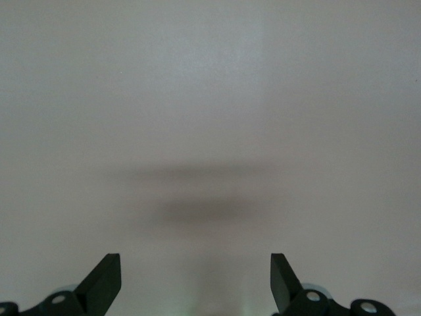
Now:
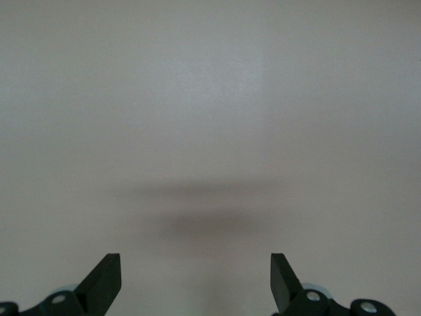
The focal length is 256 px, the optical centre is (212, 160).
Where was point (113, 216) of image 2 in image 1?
[107, 200]
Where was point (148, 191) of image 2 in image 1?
[143, 173]
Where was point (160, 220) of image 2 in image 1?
[158, 203]
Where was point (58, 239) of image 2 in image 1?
[50, 225]
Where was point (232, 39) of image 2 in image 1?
out of view
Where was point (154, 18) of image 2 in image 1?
out of view
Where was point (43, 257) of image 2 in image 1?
[34, 244]
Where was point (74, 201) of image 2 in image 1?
[64, 185]
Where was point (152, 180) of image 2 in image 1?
[148, 160]
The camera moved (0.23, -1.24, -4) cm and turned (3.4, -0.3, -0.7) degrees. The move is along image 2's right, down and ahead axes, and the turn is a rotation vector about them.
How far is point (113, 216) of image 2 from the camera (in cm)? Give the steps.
Match in image 1: (107, 200)
Lens distortion: small
Without the rotation = (107, 200) rotated by (-3.4, 0.3, 0.7) degrees = (107, 214)
Parallax in x = 107 - 113 = -6 px, too small to triangulate
Depth: about 58.1 cm
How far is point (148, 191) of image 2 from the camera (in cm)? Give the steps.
Match in image 1: (143, 173)
Lens distortion: small
Without the rotation = (143, 173) rotated by (-3.4, 0.3, 0.7) degrees = (144, 187)
Parallax in x = 144 - 148 = -4 px, too small to triangulate
Depth: about 57.4 cm
